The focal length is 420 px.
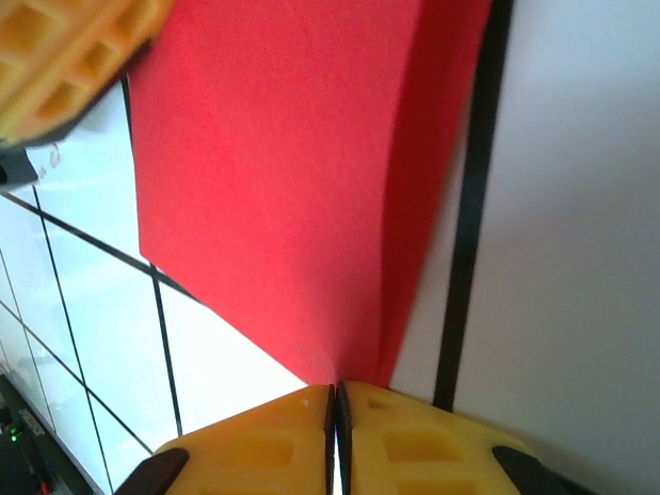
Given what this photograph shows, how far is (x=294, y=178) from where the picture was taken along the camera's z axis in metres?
0.08

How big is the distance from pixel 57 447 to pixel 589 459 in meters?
0.40

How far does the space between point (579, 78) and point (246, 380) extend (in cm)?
10.4

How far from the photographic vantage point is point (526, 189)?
57mm

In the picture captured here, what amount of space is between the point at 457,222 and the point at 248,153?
0.04 meters

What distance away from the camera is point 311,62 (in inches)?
2.69

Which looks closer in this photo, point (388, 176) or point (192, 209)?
point (388, 176)

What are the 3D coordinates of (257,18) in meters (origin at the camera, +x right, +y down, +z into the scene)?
(-0.013, -0.040, 0.074)

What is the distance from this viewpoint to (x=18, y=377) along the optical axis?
0.37m

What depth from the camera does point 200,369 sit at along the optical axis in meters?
0.14

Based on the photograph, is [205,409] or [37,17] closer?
[37,17]

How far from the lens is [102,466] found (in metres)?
0.26

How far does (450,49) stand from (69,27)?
0.06 metres

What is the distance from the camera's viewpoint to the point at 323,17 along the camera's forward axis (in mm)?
64

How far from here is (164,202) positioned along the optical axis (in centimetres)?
11.7

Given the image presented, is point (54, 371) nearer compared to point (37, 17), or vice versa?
point (37, 17)

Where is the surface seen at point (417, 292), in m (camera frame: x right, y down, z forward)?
(0.015, 0.008, 0.073)
